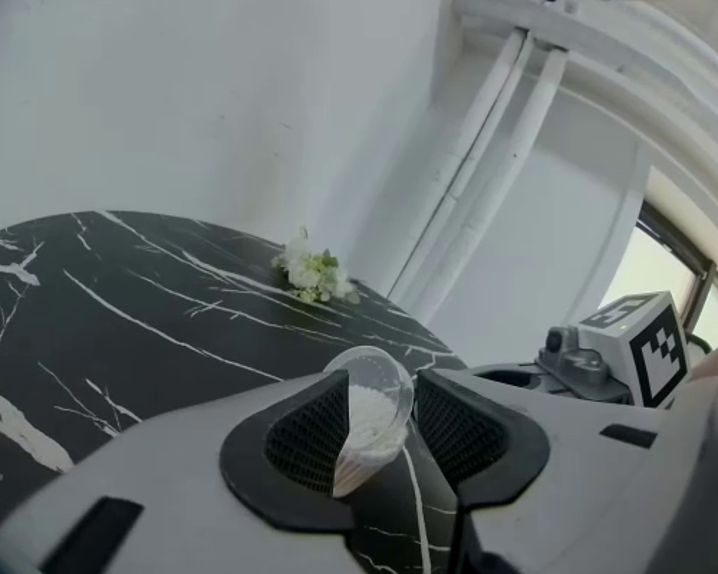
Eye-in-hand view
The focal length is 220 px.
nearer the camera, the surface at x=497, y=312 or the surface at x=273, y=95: The surface at x=273, y=95.
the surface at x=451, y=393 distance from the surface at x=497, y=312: 0.882 metres.
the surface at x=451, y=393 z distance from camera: 0.086 metres.
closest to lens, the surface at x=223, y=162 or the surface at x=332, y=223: The surface at x=223, y=162.
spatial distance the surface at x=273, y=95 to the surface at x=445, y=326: 0.970 metres.
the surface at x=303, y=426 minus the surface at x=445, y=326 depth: -0.800 metres.
